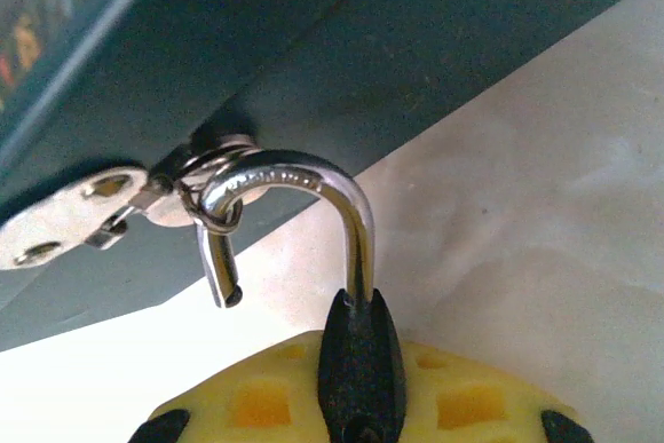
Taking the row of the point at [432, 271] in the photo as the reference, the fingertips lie below it.
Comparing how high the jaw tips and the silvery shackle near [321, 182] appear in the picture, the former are lower.
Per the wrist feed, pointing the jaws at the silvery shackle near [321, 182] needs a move up.
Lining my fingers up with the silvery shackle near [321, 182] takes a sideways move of 0.4 centimetres left.
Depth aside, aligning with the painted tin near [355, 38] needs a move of 0.1 centimetres right and 6.5 centimetres up.
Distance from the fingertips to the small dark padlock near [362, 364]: 2.0 centimetres.
